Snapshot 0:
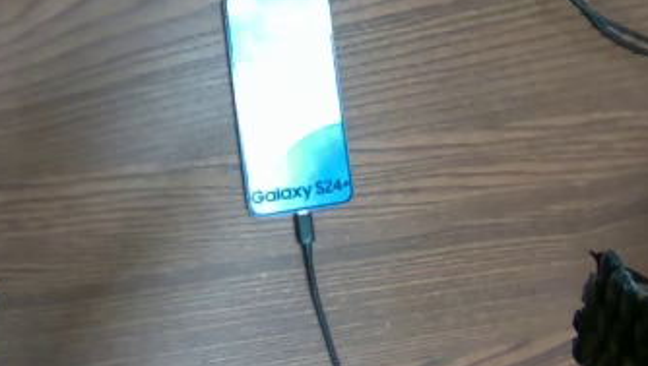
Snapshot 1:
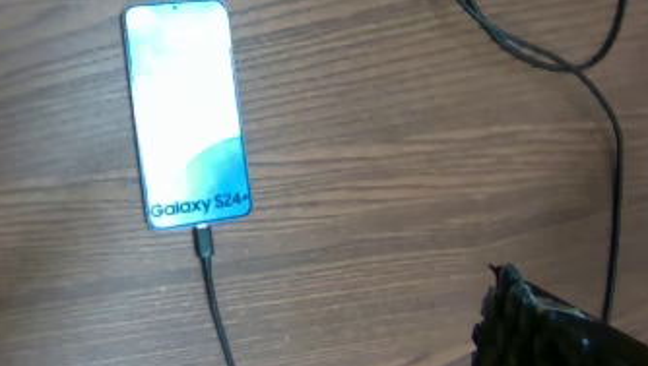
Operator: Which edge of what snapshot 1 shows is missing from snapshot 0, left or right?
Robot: right
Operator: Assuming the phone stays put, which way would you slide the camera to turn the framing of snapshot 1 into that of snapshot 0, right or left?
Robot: left
